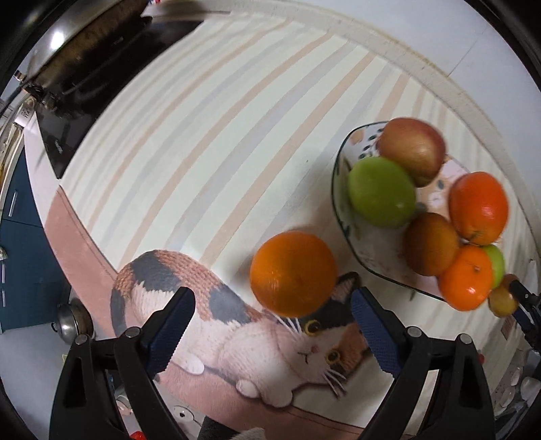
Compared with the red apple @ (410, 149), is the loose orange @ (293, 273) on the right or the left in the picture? Left
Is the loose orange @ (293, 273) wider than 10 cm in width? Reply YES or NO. NO
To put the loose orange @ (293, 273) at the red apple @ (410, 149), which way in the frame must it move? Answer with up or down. Up
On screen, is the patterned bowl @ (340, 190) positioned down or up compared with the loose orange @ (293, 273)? Up
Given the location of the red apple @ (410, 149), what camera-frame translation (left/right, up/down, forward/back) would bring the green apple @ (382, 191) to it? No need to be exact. 3 cm right, 4 cm up and 0 cm back
